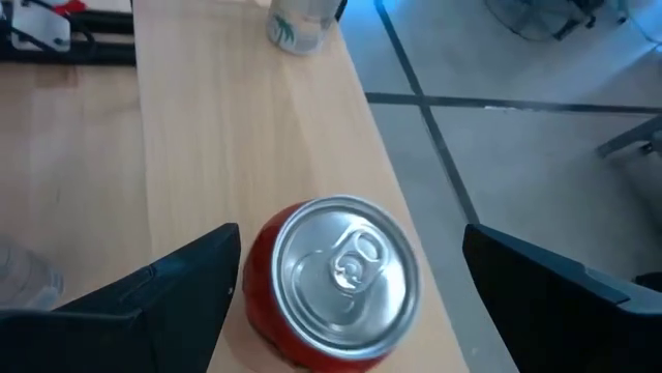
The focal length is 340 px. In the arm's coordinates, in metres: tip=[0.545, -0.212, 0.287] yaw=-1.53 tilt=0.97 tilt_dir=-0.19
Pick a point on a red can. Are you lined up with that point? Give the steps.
Red can: at (336, 285)
Going straight down, the gripper lands at: (331, 268)
Error right in the picture ≈ 0.003 m
Error up in the picture ≈ -0.006 m
Picture right, in the arm's axes = (cos(yaw), sin(yaw)) = (cos(-1.53), sin(-1.53)) = (0.041, -0.999)
Picture up, in the arm's axes = (-sin(yaw), cos(yaw)) = (0.999, 0.041)
Move = error right × picture right + error up × picture up = 0.003 × (0.041, -0.999) + (-0.006) × (0.999, 0.041) = (-0.006, -0.003) m
New position = tip + move = (0.545, -0.212) + (-0.006, -0.003) = (0.539, -0.215) m
Length of the move = √((-0.006)² + (-0.003)²) = 0.007 m
Lined up (within 0.02 m)? 0.007 < 0.02, so yes
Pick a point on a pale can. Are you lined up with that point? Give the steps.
Pale can: at (300, 24)
Going straight down, the gripper lands at: (331, 268)
Error right in the picture ≈ -0.013 m
Error up in the picture ≈ 0.226 m
Picture right, in the arm's axes = (cos(yaw), sin(yaw)) = (cos(-1.53), sin(-1.53)) = (0.041, -0.999)
Picture up, in the arm's axes = (-sin(yaw), cos(yaw)) = (0.999, 0.041)
Move = error right × picture right + error up × picture up = -0.013 × (0.041, -0.999) + 0.226 × (0.999, 0.041) = (0.225, 0.022) m
New position = tip + move = (0.545, -0.212) + (0.225, 0.022) = (0.770, -0.190) m
Length of the move = √(0.225² + 0.022²) = 0.226 m
Lined up (within 0.02 m)? 0.226 ≥ 0.02, so no
